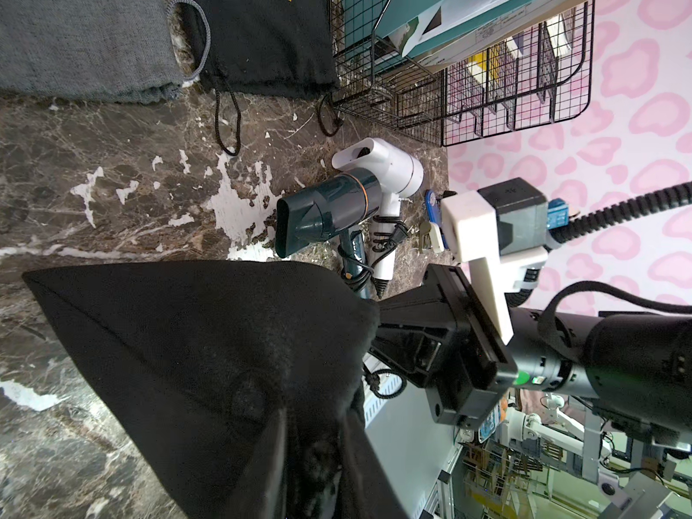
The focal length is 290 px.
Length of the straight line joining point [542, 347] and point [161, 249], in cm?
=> Roughly 30 cm
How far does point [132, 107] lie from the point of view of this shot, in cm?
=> Roughly 22 cm
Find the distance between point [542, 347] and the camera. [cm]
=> Roughly 21 cm
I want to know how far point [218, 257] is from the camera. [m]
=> Roughly 0.28 m
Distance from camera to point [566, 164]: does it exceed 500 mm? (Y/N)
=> Y
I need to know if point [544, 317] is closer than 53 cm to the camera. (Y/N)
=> Y
